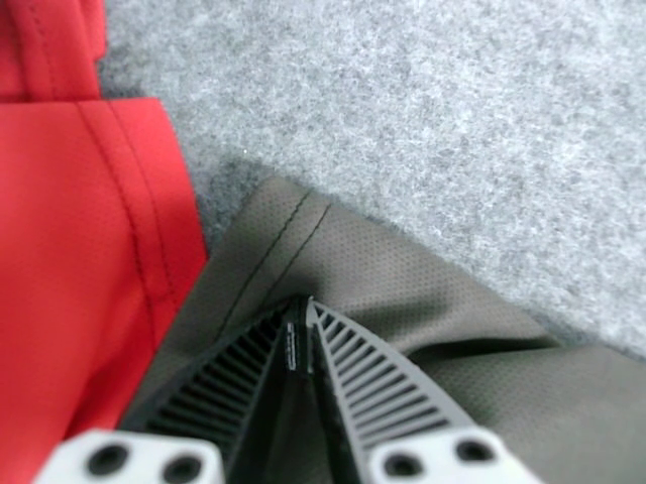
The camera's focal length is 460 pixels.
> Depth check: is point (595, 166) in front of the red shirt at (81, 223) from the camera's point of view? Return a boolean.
false
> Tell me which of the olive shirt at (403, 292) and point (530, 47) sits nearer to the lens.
olive shirt at (403, 292)
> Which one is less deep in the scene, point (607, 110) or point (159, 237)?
point (159, 237)
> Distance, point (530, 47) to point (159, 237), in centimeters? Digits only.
14.1
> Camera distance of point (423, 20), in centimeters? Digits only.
15.6
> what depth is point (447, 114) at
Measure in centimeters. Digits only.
15.7
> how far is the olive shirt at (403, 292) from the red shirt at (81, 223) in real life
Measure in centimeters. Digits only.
9.2
